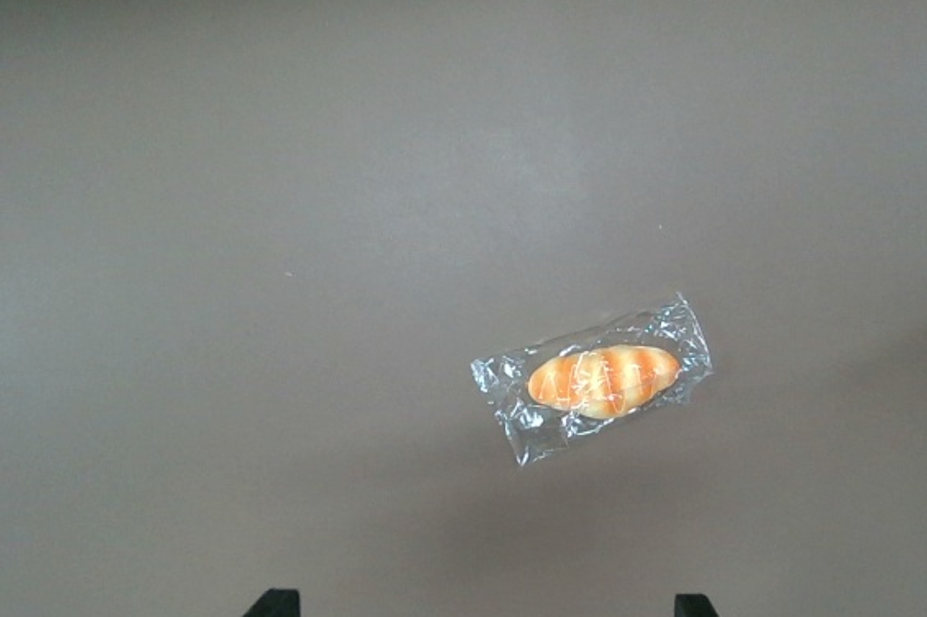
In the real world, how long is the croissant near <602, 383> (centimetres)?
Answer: 13 cm
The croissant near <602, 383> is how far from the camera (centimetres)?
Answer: 55 cm
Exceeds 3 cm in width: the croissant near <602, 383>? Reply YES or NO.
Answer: YES
